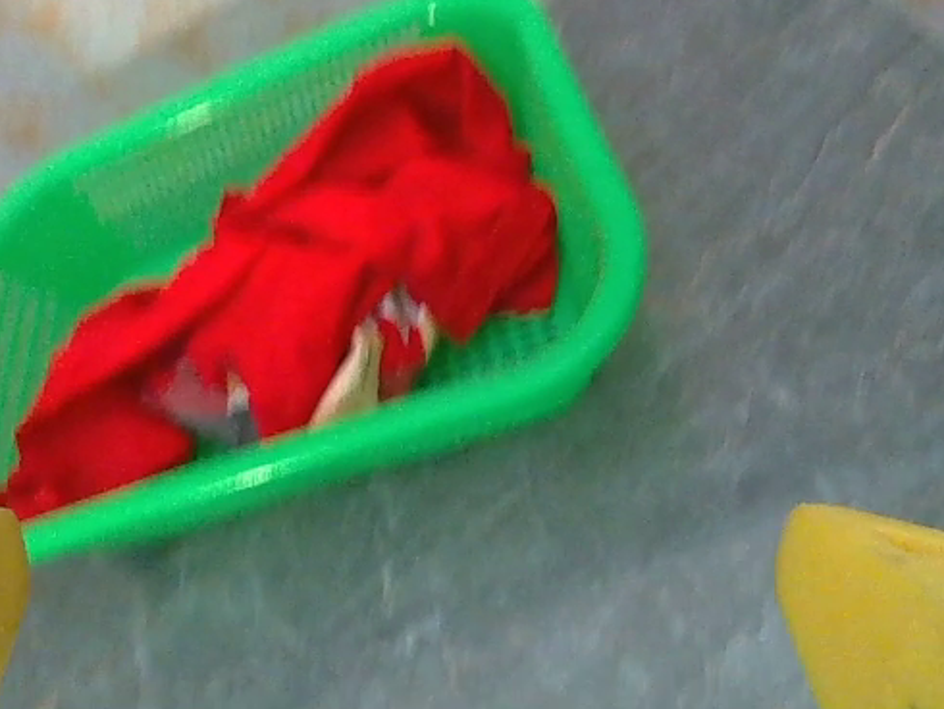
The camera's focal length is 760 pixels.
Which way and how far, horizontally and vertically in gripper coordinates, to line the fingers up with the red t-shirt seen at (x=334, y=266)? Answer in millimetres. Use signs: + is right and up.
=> (-30, -89)
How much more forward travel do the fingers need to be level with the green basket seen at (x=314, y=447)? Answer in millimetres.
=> 158
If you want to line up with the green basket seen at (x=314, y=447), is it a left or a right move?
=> left
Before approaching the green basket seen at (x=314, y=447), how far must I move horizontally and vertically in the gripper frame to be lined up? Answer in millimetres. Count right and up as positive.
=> (-32, -118)
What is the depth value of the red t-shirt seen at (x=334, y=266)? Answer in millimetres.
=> 360
